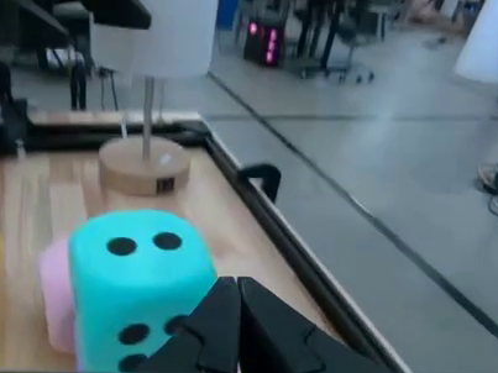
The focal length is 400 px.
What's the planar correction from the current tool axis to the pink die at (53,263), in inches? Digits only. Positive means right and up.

[-5.1, -3.6]

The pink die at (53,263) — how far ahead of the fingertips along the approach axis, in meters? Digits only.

0.201

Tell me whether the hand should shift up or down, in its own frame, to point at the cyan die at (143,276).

down

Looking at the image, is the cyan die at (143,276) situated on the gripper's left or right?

left

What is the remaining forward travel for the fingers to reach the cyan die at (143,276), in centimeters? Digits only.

9.2

